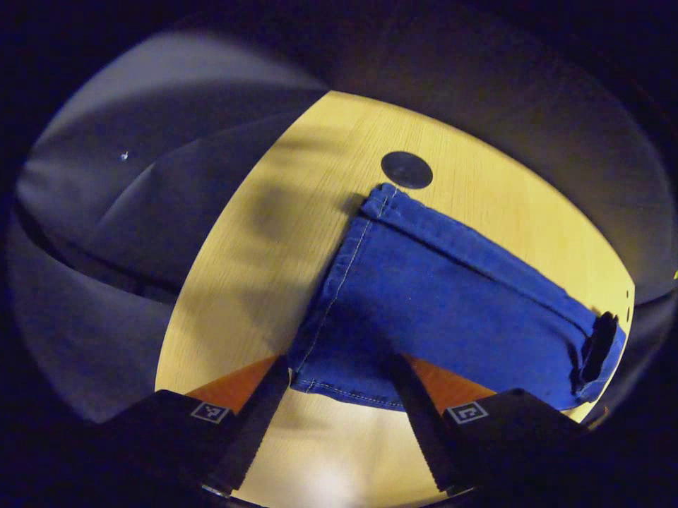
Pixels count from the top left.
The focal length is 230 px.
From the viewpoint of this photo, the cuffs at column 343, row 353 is 153 millimetres away.
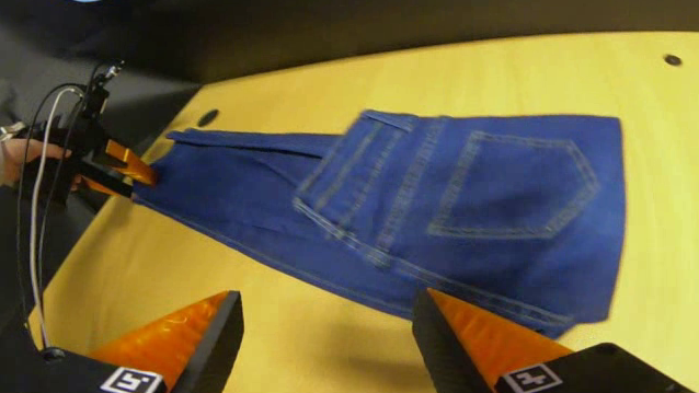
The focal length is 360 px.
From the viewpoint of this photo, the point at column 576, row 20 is 345 millimetres away.
